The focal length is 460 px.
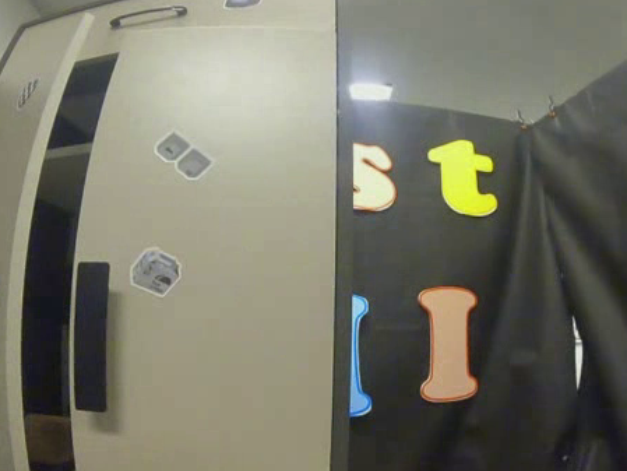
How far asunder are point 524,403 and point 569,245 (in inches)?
19.09

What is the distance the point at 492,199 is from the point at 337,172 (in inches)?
37.11

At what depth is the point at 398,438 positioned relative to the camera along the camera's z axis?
3.108 ft

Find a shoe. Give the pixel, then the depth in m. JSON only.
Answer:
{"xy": [48, 442], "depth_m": 0.400}

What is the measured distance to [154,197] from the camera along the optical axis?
1.229 feet

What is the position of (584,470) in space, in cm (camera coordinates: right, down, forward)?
(65.8, 59.2, 77.6)

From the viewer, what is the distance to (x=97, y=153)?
37.8 centimetres

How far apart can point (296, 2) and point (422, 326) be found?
33.30 inches

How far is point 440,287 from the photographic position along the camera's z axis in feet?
3.572

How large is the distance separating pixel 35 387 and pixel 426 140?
119.1 cm

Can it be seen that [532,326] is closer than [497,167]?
Yes

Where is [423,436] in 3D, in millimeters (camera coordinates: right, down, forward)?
(272, 539, 947)

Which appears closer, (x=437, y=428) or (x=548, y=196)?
(x=437, y=428)

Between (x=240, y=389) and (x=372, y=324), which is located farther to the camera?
(x=372, y=324)

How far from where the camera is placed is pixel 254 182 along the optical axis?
0.395 metres

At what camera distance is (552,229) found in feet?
3.736

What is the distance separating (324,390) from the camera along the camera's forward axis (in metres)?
0.348

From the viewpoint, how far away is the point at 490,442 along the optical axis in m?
0.933
